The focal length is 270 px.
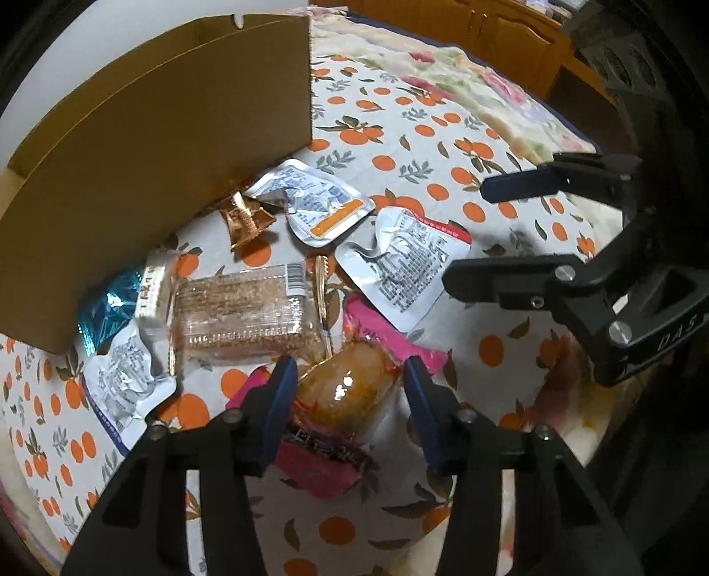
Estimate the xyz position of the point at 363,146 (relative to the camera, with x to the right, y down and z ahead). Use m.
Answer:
(0.010, -0.135, 0.223)

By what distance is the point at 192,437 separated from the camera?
0.218 feet

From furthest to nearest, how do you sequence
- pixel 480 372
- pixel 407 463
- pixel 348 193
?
pixel 348 193, pixel 480 372, pixel 407 463

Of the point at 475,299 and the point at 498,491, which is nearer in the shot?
the point at 498,491

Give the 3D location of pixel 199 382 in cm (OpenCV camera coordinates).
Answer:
(-9.2, 5.4, 14.1)

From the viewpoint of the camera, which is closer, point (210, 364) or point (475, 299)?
point (475, 299)

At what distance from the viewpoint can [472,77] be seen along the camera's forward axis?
372mm

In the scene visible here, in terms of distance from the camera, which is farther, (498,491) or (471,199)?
(471,199)

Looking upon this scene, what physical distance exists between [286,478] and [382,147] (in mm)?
267

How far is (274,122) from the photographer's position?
0.559 feet

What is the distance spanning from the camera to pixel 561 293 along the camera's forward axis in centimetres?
6.5

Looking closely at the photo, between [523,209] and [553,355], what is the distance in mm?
137

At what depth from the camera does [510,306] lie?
0.271ft

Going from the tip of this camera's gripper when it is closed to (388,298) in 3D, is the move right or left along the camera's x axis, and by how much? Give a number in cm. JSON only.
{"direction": "right", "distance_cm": 2.2}

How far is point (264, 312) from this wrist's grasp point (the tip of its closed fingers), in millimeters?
53

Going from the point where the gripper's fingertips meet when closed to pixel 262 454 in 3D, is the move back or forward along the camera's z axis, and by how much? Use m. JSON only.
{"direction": "back", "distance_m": 0.065}

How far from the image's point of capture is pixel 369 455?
0.132 meters

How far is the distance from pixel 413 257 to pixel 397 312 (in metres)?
0.034

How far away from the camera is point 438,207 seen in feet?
0.661

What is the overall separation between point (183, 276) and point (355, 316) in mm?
123

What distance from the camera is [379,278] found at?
161mm

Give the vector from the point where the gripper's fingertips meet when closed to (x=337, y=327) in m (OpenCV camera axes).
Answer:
(-0.008, -0.015, 0.030)

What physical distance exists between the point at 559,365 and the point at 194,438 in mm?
264

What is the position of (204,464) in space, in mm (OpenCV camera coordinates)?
(-38, 44, 53)

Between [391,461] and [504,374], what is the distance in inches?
3.61

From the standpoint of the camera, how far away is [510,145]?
0.261 meters

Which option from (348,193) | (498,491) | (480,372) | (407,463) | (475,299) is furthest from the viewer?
(348,193)
